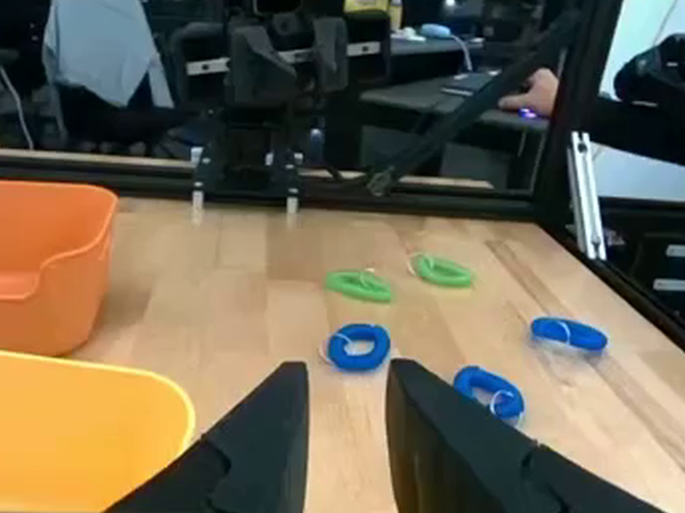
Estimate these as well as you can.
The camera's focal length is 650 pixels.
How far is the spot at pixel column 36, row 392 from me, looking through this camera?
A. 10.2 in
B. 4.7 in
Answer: A
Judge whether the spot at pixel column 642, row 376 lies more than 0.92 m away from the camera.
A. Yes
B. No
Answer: B
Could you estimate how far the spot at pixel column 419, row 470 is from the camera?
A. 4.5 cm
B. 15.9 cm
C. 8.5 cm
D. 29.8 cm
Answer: C
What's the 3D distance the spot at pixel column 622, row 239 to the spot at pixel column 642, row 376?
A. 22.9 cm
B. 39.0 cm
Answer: B
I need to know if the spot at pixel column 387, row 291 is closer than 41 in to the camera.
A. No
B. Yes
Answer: B
